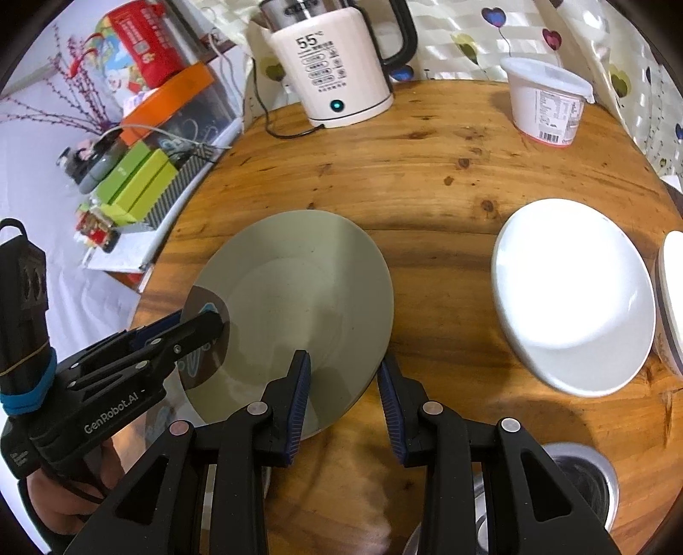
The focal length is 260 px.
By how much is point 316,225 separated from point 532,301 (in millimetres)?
135

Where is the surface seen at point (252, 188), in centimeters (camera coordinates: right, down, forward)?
(-12.0, -13.9, 32.5)

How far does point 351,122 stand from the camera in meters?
0.324

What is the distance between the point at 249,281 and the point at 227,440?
12.5 centimetres

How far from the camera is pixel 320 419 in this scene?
0.112 m

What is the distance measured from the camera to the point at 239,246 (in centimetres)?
17.9

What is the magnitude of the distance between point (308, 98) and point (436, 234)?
0.935 feet

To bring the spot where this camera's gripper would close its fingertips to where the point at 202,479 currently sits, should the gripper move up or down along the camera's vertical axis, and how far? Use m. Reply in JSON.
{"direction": "down", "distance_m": 0.023}

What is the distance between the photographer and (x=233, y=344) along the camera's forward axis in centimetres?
15.6

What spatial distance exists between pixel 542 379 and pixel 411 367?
88mm

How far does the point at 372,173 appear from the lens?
0.844ft

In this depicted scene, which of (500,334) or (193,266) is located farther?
(193,266)

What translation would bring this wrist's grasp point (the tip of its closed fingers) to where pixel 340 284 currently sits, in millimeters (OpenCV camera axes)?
(-1, -39, 13)

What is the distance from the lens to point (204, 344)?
0.145 m

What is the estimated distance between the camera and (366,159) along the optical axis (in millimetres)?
273

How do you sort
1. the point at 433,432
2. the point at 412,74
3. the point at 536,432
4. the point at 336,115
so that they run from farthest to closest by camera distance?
1. the point at 412,74
2. the point at 336,115
3. the point at 536,432
4. the point at 433,432

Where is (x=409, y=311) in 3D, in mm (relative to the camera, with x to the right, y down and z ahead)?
(47, 15, 178)

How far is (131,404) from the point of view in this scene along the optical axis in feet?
0.256

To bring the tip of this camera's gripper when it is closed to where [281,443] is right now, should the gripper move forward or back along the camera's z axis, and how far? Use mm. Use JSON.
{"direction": "back", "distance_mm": 63}

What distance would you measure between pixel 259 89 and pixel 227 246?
0.458m

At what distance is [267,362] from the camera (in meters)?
0.143

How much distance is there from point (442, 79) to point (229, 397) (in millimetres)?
556

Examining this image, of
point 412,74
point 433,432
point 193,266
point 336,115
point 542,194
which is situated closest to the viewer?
point 433,432

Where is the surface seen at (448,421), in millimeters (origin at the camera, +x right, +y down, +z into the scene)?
(33, 40, 68)

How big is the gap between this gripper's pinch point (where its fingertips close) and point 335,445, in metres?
0.070

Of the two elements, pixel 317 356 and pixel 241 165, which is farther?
pixel 241 165
